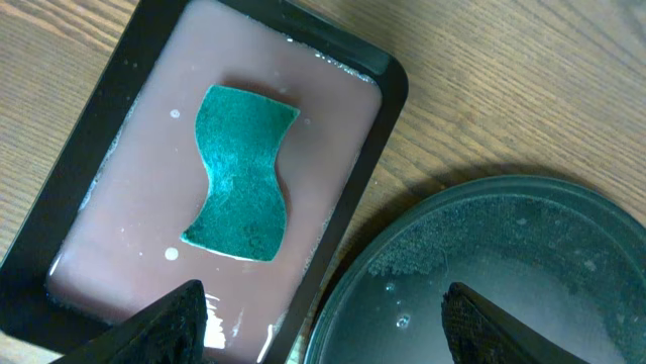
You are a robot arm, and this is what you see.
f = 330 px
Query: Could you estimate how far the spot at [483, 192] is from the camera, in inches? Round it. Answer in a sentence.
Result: From the lens, the spot at [483, 192] is about 11 inches away.
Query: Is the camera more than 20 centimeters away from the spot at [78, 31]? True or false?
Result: true
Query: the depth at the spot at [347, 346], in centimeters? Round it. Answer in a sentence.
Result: Seen from the camera, the spot at [347, 346] lies at a depth of 26 centimeters.
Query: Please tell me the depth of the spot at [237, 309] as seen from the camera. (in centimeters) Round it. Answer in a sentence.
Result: Relative to the camera, the spot at [237, 309] sits at a depth of 25 centimeters.
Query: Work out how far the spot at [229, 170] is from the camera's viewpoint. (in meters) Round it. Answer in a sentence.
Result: The distance from the camera to the spot at [229, 170] is 0.23 meters.
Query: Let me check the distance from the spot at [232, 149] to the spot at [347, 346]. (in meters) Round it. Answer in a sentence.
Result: The actual distance between the spot at [232, 149] and the spot at [347, 346] is close to 0.18 meters.
